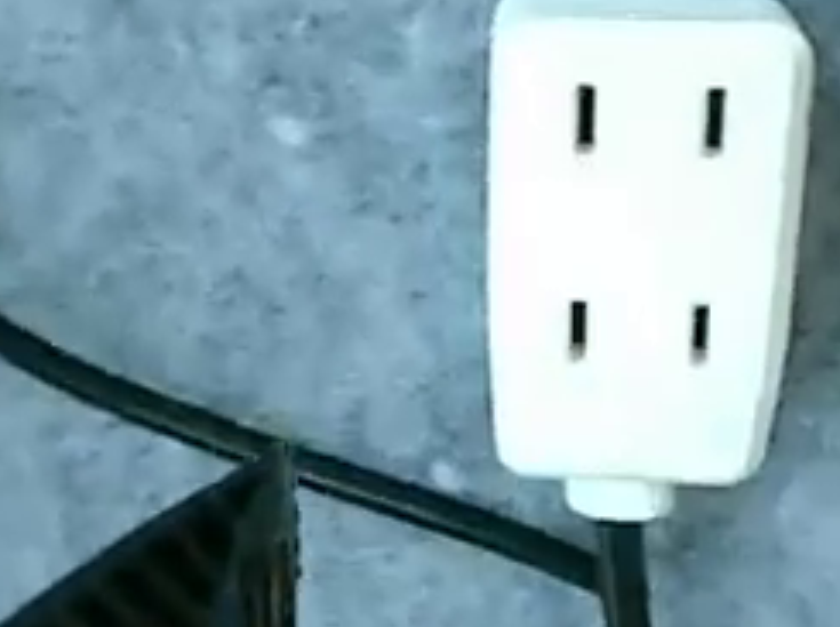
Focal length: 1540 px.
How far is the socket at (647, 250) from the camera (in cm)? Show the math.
True size ≈ 3.0 cm
Opposite edges: (488, 250), (797, 250)
Size in pixels = 797 - 488 = 309 px
Depth = focal length · true size / size in pixels = 1540 · 3.0 / 309 = 15.0 cm
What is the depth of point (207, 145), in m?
0.17
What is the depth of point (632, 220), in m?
0.15
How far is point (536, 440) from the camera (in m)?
0.16
